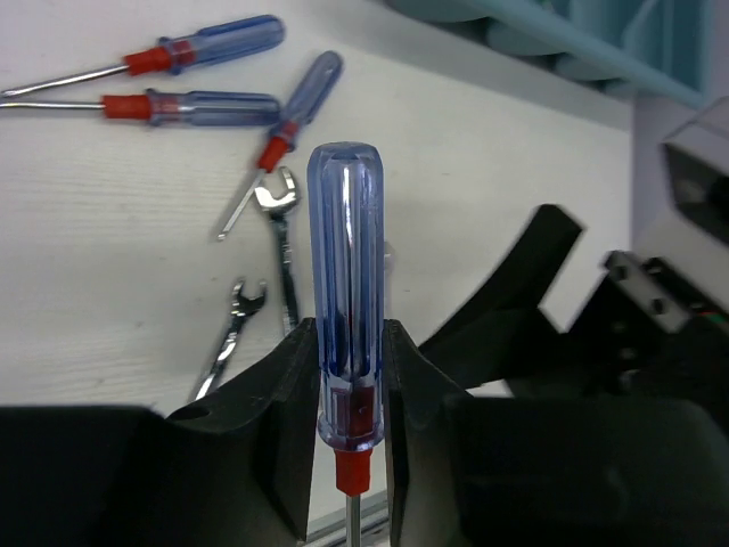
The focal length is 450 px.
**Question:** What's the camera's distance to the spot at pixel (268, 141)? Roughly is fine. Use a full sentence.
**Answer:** The camera's distance to the spot at pixel (268, 141) comes out to 0.29 meters.

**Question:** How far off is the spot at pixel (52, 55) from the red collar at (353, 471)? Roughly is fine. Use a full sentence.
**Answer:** The Euclidean distance from the red collar at (353, 471) to the spot at pixel (52, 55) measures 0.25 meters.

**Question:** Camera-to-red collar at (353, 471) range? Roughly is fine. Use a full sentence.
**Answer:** Seen from the camera, the red collar at (353, 471) lies at a depth of 0.15 meters.

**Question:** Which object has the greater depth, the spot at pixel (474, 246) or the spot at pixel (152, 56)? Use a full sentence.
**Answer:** Between the spot at pixel (474, 246) and the spot at pixel (152, 56), the object deeper in the scene is the spot at pixel (474, 246).

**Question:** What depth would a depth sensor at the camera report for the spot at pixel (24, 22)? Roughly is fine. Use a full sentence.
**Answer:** The spot at pixel (24, 22) has a depth from the camera of 0.22 meters.

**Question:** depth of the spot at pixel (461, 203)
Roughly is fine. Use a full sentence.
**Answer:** The distance from the camera to the spot at pixel (461, 203) is 0.42 meters.

